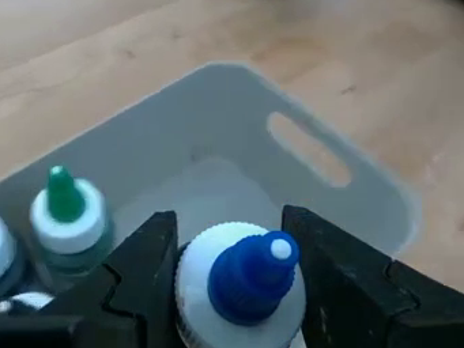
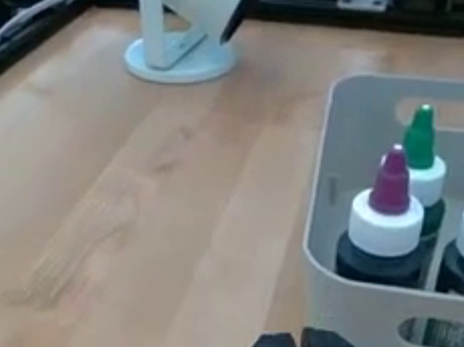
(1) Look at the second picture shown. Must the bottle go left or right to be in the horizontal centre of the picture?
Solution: left
